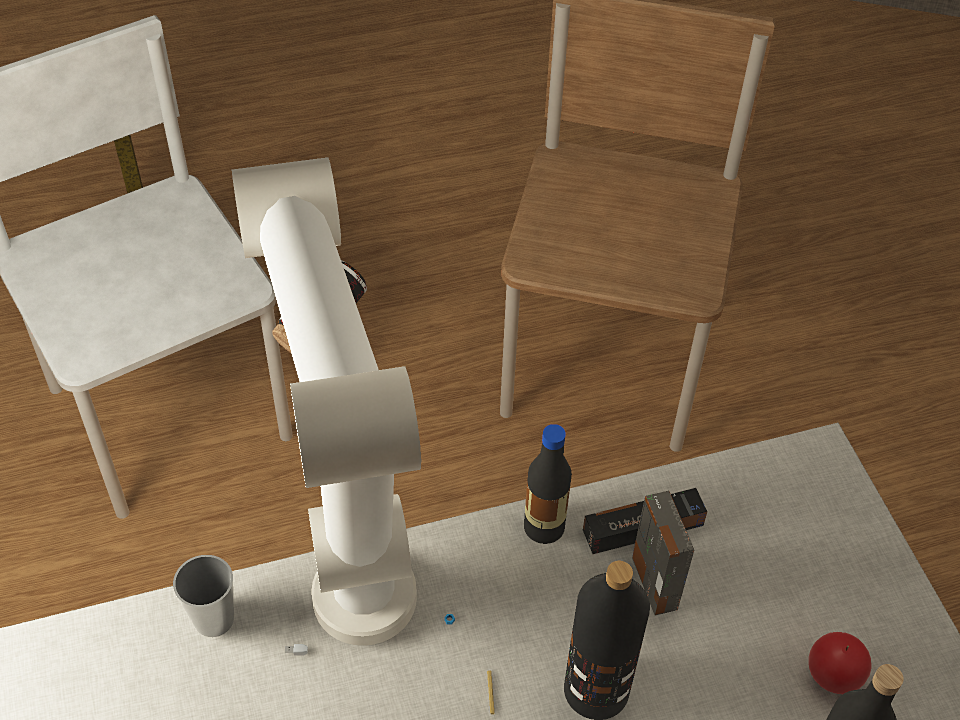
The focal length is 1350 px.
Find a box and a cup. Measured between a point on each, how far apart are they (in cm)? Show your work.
Box: pixel (662, 552), depth ~ 177.7 cm
Cup: pixel (204, 589), depth ~ 184.6 cm
Offset across the image ~ 62.1 cm
Depth offset = 184.6 - 177.7 = 6.9 cm
Distance = sqrt(offset across the image**2 + depth offset**2) = sqrt(62.1**2 + 6.9**2) = 62.5 cm
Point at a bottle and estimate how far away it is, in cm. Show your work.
Pixel: (548, 489)
Edge pixels: (527, 481), (569, 486)
Span in the image = sqrt((569 - 527)**2 + (486 - 481)**2) = 42 px
Real span ~ 5.7 cm
Distance from the camera = focal length * real span / span in the image = 1350 * 5.7 / 42 = 183.2 cm
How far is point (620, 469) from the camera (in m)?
2.905
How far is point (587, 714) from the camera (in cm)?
177.0
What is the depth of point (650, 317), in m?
3.177
